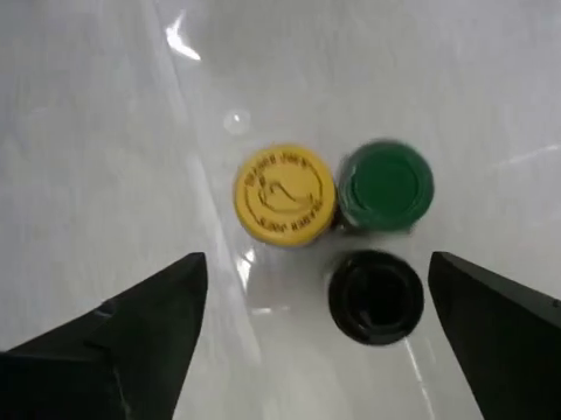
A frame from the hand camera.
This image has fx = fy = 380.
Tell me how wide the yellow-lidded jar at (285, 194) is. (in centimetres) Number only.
4.9
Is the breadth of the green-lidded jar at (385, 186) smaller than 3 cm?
No
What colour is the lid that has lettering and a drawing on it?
Yellow.
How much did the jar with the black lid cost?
Can't tell from the photo.
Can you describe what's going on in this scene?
Three round-lidded containers stand close together on a pale grey, shiny surface, seen from above. One lid has a printed drawing and lettering, while the other two look plain. Two dark gripper fingers reach in from the bottom of the view, on either side of the nearest container.
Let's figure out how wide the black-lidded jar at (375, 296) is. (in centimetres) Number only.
4.5
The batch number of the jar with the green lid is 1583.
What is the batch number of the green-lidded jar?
The green-lidded jar's batch number is 1583.
